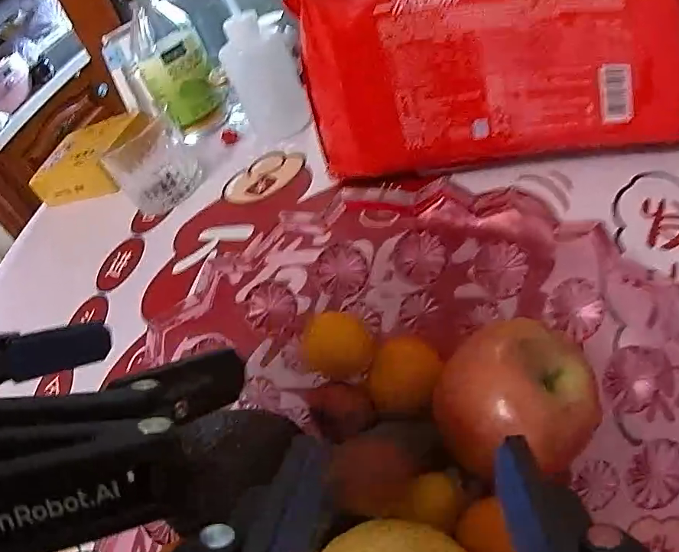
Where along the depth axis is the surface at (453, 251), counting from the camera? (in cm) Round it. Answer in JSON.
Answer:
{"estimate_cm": 23}
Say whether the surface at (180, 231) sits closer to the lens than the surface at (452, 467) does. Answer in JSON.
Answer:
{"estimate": false}
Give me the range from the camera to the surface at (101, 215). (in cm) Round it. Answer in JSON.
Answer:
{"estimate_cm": 48}
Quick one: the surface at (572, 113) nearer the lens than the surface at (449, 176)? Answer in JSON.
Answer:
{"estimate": true}
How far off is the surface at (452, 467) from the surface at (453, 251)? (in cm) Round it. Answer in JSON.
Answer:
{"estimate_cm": 11}
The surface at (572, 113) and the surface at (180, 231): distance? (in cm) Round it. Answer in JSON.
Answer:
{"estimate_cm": 33}
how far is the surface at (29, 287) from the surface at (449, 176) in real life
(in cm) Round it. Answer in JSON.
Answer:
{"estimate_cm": 46}
